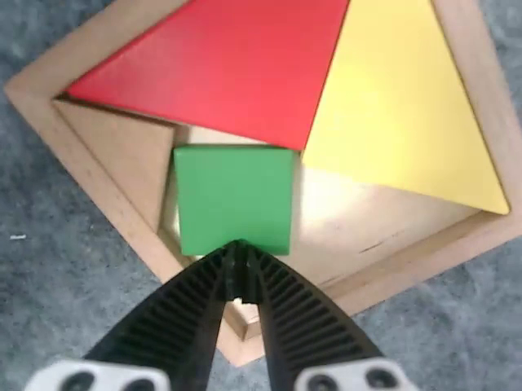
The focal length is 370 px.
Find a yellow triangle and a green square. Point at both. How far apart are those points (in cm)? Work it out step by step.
Yellow triangle: pixel (395, 125), depth ≈ 10.7 cm
Green square: pixel (234, 189), depth ≈ 11.3 cm
Offset in the image plane ≈ 5.1 cm
Depth offset = 11.3 − 10.7 = 0.6 cm
Straight-line distance = √(offset in the image plane² + depth offset²) = √(5.1² + 0.6²) = 5.1 cm
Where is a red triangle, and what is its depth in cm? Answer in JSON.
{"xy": [238, 67], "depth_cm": 10.0}
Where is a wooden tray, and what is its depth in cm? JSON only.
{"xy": [367, 240], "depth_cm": 12.9}
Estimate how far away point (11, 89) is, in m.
0.102
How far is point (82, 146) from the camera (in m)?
0.108
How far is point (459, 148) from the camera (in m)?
0.110
